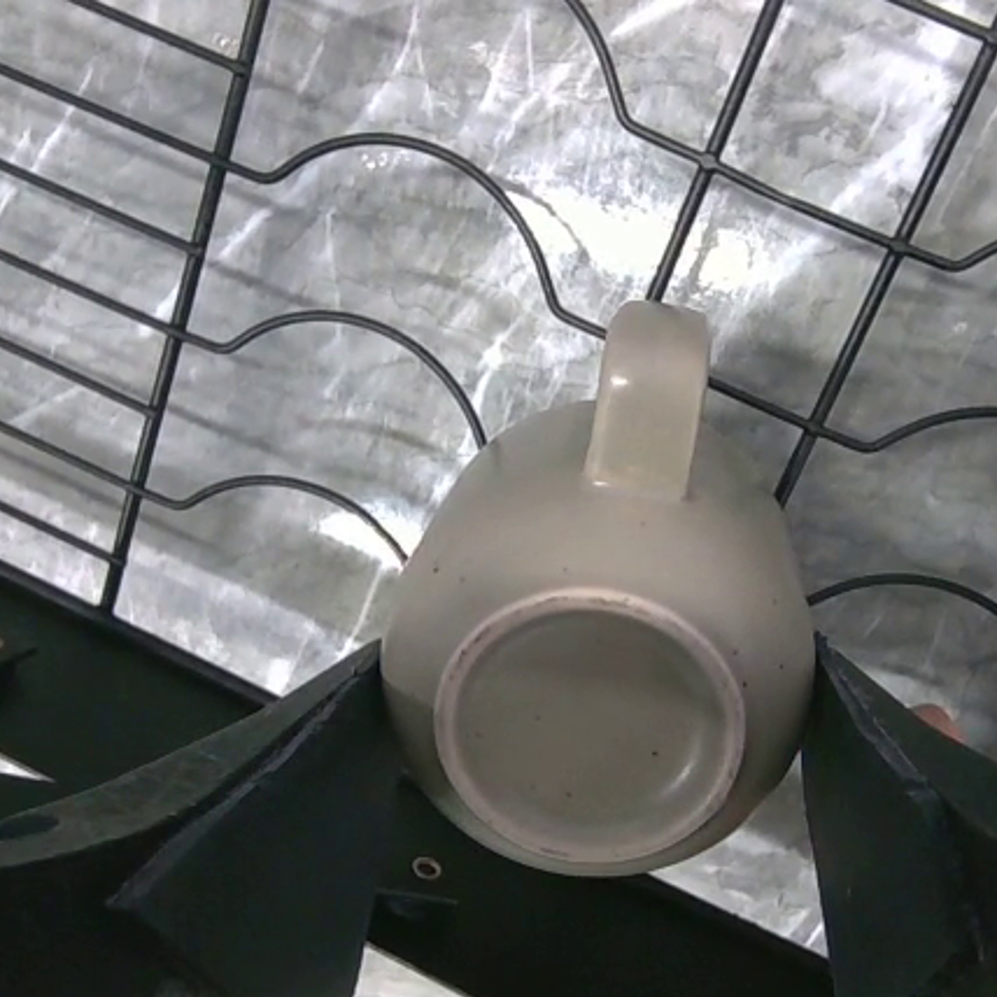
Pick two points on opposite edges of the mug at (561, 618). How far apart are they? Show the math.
True size: about 6.1 cm
Edge pixels: (384, 690), (786, 528)
Size in pixels = sqrt((786 - 384)^2 + (690 - 528)^2) = 433 px
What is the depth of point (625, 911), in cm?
18.5
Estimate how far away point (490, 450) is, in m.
0.14
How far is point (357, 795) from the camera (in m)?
0.12
